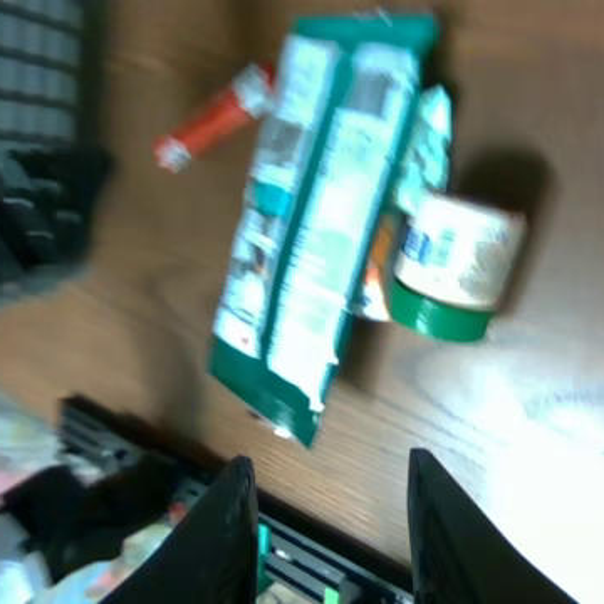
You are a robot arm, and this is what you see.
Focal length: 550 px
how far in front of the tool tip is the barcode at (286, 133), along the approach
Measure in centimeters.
34.5 centimeters
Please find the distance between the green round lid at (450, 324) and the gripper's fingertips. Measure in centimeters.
23.4 centimeters
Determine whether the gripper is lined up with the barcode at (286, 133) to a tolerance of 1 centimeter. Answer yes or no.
no
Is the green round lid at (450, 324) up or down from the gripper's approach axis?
down
